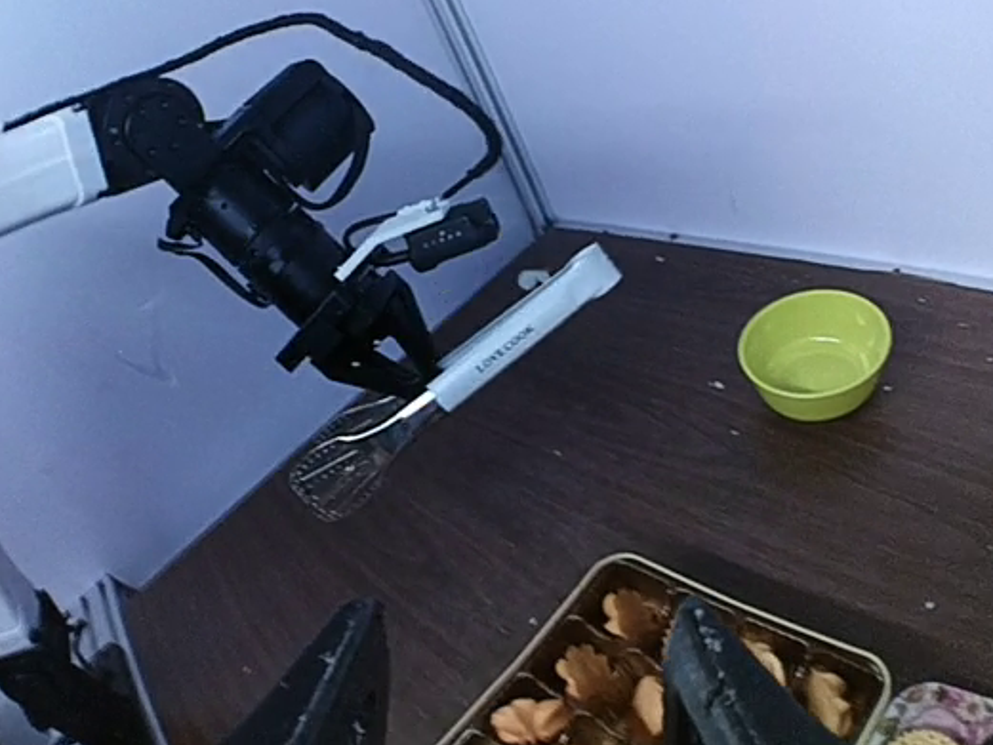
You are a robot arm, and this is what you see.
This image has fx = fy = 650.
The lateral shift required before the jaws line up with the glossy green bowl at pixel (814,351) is 23.4 cm to the right.
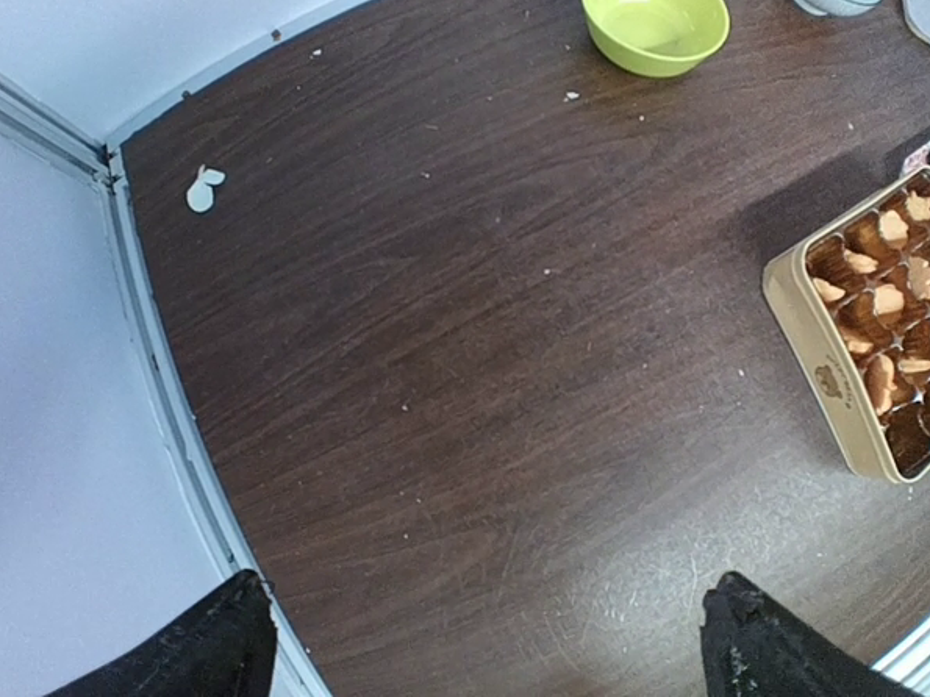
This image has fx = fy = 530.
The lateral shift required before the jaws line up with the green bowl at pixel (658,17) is 14.0 cm to the right.
